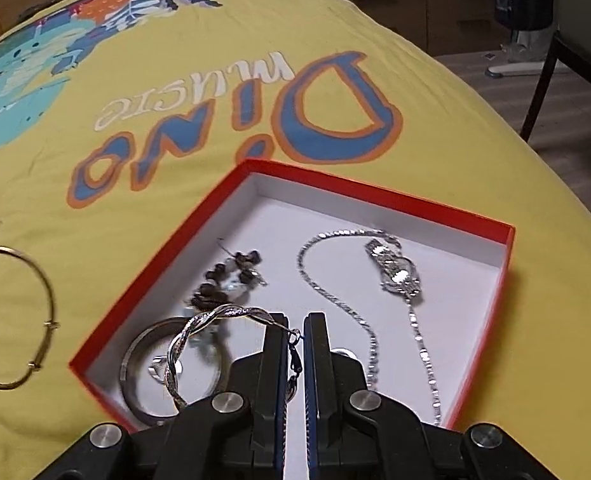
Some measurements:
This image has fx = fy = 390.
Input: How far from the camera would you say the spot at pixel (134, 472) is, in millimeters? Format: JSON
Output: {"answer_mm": 63}
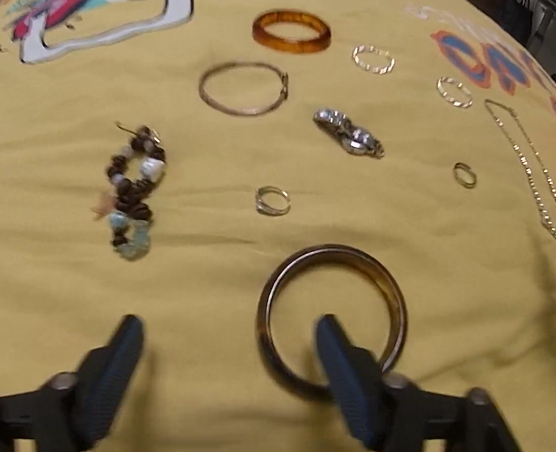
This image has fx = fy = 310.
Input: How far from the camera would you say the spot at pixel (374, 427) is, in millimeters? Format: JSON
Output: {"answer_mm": 66}
